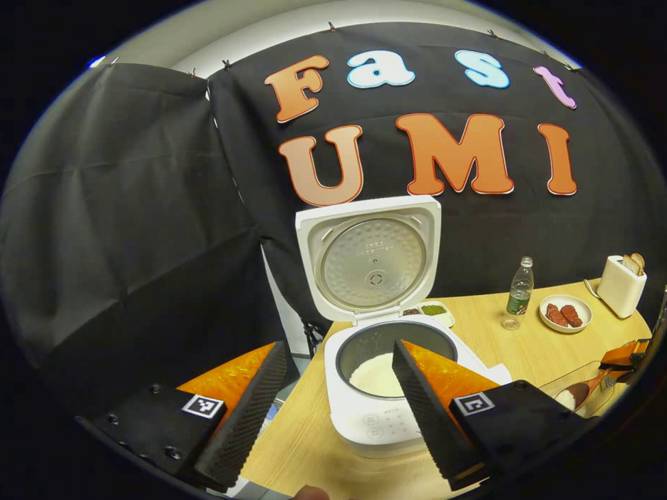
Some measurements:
**Depth of point (453, 147) from the viewer? Reply in plain English.**
The distance between the lens and point (453, 147) is 55.2 centimeters.

**How do the white rice cooker at (388, 384) and point (271, 332) compare, which is closer to the camera? Reply in plain English.**
From the camera's viewpoint, the closer of the white rice cooker at (388, 384) and point (271, 332) is the white rice cooker at (388, 384).

**Which is nearest the camera out of point (253, 280) and point (512, 275)? Reply in plain English.**
In the depth comparison of point (253, 280) and point (512, 275), the closer one is point (512, 275).

